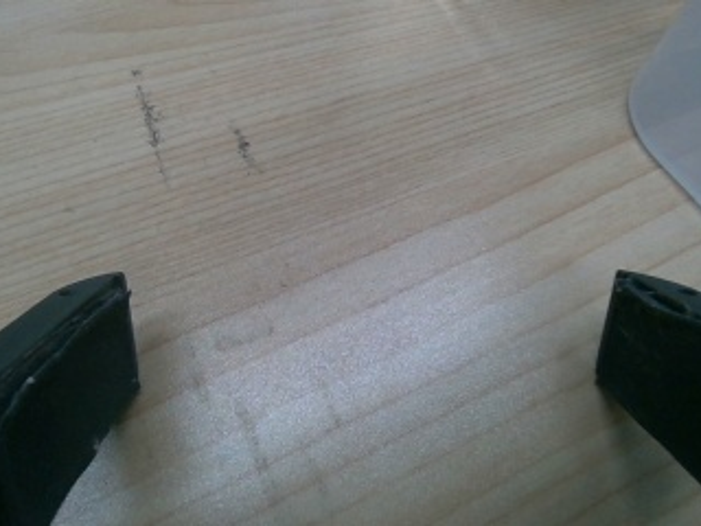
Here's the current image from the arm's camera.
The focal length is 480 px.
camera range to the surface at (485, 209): 4.6 in
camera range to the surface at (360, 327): 4.0 in
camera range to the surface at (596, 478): 3.6 in
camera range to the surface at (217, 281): 4.1 in
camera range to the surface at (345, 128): 5.0 in
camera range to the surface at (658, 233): 4.6 in
